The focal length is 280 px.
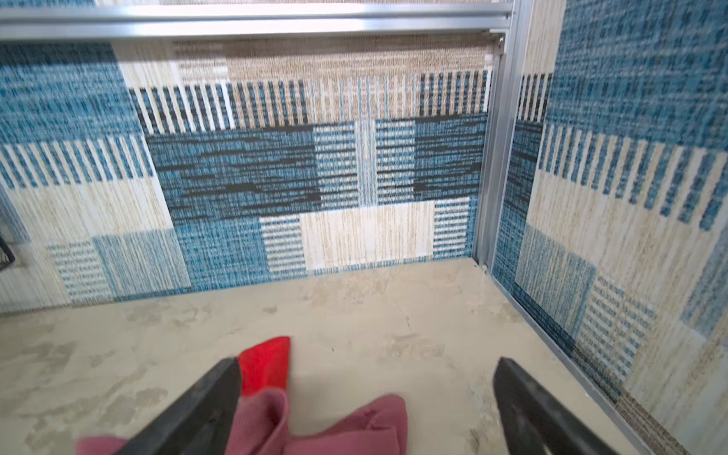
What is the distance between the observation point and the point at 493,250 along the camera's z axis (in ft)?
1.82

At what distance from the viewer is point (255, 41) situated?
15.31 inches

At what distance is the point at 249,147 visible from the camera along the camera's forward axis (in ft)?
1.47

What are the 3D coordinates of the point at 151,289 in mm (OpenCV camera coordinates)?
(-386, 104, 514)

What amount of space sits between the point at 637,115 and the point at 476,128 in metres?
0.23

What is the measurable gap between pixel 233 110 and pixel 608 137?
491 millimetres

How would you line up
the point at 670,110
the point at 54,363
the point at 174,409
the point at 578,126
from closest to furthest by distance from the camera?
the point at 174,409, the point at 670,110, the point at 578,126, the point at 54,363

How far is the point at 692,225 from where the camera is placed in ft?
0.79

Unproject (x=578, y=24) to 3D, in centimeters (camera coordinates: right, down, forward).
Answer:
(25.4, -22.6, 32.0)

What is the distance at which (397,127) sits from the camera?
46.6cm

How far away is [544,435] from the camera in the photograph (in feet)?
0.23

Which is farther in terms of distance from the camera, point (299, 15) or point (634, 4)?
point (299, 15)

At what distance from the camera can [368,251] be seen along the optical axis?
1.807ft

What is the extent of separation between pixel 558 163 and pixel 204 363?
531mm

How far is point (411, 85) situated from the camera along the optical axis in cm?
44.2

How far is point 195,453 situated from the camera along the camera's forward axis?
80mm

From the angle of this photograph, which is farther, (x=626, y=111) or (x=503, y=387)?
(x=626, y=111)

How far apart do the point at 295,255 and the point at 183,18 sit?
364 mm

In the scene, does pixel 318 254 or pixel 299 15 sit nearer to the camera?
pixel 299 15

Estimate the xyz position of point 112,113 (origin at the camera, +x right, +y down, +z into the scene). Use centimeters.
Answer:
(-36.4, -15.5, 40.3)

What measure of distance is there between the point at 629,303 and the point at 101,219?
744 millimetres

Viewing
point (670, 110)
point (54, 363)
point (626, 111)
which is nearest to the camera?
point (670, 110)

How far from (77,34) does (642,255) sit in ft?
2.23
